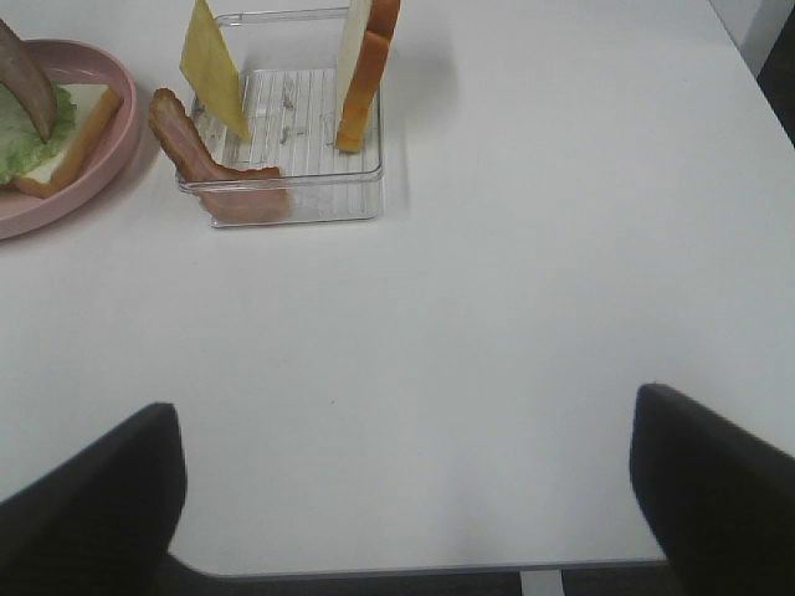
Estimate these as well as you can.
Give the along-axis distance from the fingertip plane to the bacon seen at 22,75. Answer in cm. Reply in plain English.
In the pointing direction, the distance still to close between the jaws and the bacon seen at 22,75 is 35.5 cm.
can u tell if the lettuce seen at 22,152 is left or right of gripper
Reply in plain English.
The lettuce seen at 22,152 is positioned to the gripper's left.
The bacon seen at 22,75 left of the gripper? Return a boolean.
true
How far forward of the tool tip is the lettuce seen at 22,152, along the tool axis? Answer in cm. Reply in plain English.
The gripper's remaining advance to be level with the lettuce seen at 22,152 is 35.2 cm.
